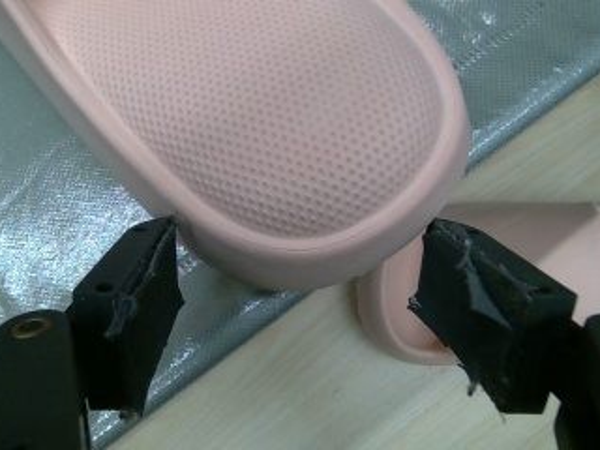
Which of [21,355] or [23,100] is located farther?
[23,100]

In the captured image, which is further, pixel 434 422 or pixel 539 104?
pixel 539 104

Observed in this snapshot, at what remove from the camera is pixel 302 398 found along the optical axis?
0.954 ft

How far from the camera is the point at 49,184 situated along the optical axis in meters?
0.292

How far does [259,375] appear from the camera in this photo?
11.50 inches

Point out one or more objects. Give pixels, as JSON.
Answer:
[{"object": "pink slipper", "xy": [261, 141]}]

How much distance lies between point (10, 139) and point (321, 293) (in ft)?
0.866

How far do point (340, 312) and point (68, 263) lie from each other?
204mm

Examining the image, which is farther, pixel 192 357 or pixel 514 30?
pixel 514 30

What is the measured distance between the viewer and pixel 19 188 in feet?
0.950

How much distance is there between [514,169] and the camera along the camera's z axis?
328 mm

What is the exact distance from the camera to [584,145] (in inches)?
13.15

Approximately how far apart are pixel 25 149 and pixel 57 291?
112 millimetres

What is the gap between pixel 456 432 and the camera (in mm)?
291

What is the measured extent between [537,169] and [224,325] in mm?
266

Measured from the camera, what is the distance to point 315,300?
0.998 ft

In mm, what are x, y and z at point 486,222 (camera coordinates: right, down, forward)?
(119, -2, 273)

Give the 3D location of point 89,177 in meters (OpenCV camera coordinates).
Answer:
(-0.160, -0.036, 0.294)
